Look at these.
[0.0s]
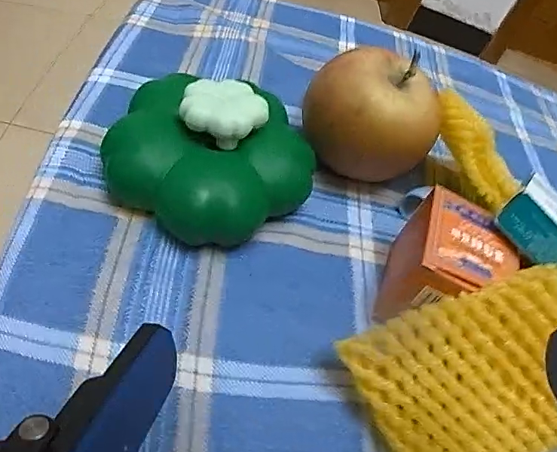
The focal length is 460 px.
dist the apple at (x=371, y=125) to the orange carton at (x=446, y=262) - 73 millimetres
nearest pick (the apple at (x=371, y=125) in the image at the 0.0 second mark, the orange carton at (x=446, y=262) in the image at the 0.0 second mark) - the orange carton
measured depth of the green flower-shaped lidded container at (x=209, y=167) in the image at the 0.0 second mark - 178 millimetres
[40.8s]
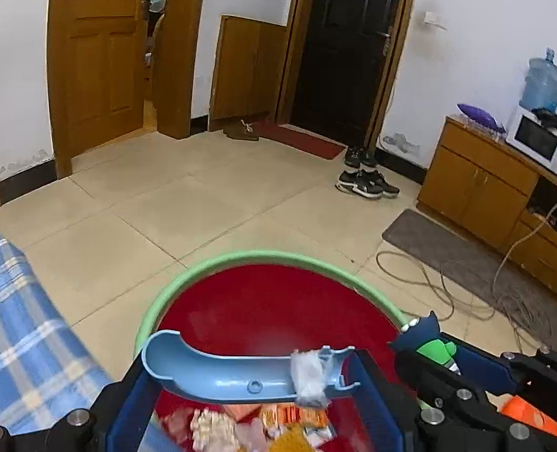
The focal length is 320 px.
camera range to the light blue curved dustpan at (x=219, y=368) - 106 millimetres
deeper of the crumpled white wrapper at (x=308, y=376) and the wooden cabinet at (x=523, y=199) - the wooden cabinet
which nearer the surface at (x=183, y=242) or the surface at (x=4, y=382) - the surface at (x=4, y=382)
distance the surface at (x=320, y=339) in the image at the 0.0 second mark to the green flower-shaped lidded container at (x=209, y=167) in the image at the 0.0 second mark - 78 millimetres
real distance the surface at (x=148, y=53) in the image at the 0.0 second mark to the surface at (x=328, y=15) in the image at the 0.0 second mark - 160 millimetres
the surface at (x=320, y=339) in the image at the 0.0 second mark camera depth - 174 millimetres
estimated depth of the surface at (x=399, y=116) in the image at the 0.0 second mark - 197 millimetres
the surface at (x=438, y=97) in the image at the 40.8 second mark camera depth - 1876 millimetres
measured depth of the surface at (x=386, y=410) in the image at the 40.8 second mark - 75 millimetres
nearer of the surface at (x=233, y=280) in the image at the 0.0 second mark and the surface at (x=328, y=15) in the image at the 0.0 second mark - the surface at (x=233, y=280) in the image at the 0.0 second mark
